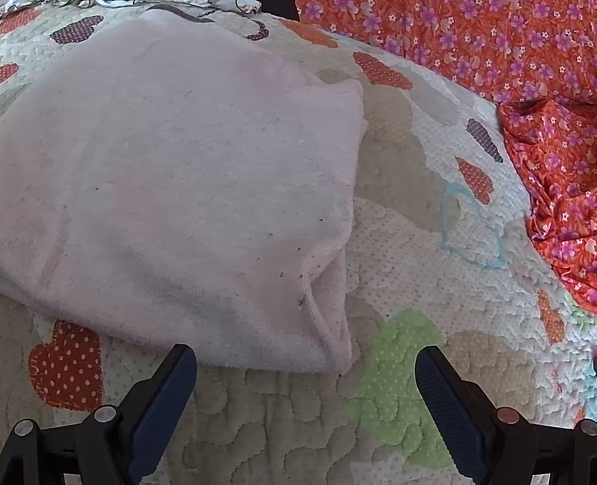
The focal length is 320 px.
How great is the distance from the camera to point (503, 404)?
0.554ft

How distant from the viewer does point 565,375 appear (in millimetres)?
202

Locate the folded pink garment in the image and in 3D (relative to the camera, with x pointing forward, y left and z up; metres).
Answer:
(170, 178), at (0.137, 0.059, 0.030)

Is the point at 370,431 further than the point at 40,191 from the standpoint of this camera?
Yes

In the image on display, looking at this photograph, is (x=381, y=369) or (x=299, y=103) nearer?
(x=381, y=369)

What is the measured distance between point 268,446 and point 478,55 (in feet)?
2.000

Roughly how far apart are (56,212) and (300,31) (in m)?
0.381

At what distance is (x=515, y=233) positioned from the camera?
285mm

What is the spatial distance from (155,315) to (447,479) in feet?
0.572

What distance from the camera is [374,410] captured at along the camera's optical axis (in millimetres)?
141

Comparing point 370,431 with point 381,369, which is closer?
point 370,431

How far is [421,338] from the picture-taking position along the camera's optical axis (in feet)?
0.588

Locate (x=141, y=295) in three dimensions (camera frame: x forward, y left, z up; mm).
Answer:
(114, 62, -20)

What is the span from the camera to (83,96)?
129mm

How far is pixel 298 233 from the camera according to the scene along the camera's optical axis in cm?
14.4

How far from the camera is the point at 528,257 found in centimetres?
27.3

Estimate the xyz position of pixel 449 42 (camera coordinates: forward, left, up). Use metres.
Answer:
(0.418, -0.250, 0.343)

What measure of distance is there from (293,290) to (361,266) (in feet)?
0.280
